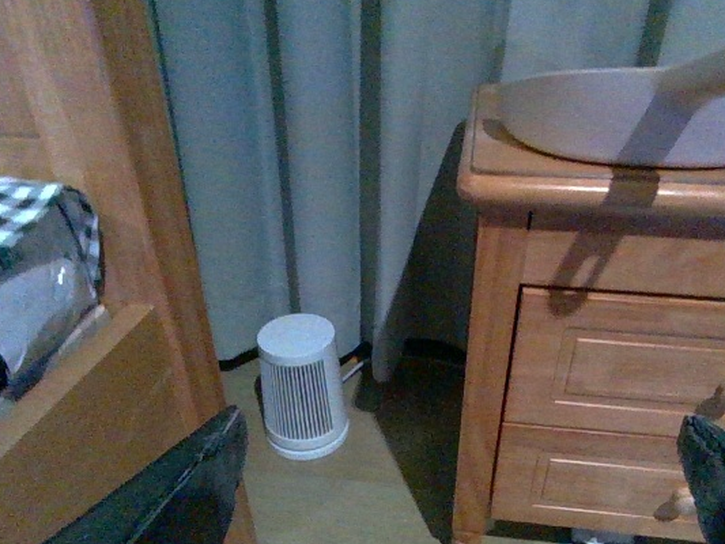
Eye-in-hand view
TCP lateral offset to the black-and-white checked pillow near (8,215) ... left 10 in
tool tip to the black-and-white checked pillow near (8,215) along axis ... 10 in
